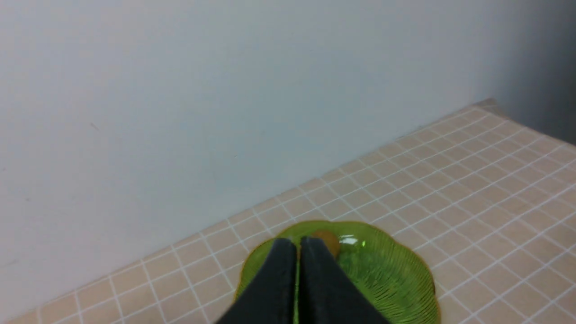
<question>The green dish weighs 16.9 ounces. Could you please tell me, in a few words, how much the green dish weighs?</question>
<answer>16.9 ounces</answer>
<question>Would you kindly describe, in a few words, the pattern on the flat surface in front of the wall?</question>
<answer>Grid of square tiles</answer>
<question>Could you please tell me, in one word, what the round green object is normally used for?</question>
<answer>Serving</answer>
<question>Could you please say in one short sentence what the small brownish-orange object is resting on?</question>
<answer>The brownish-orange object is on the green dish.</answer>
<question>The plate seen at (387, 279) is how far from the camera (centimeters)? No need to be exact. Say it as you would aloud.</question>
<answer>Fifty-four centimetres.</answer>
